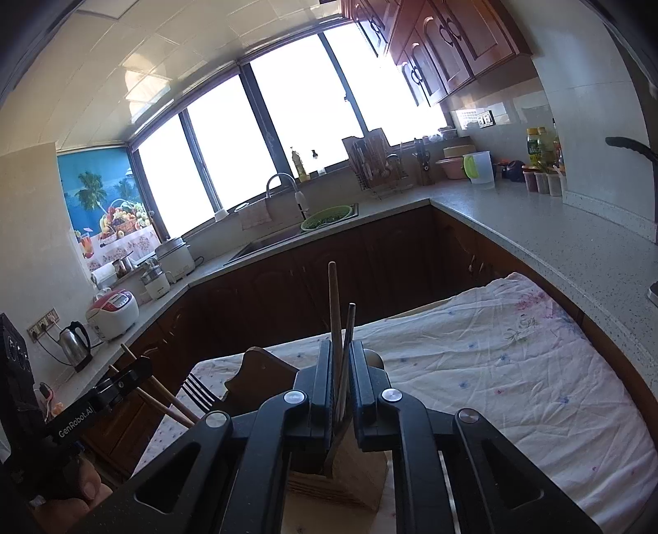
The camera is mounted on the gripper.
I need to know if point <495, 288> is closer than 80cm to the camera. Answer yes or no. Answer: yes
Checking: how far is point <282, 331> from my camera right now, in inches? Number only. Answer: 57.3
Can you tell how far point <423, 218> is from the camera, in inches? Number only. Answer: 43.5
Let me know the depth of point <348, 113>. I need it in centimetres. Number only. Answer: 154.5
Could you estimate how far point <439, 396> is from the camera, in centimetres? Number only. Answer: 28.0
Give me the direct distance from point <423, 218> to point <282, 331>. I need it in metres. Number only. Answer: 0.993
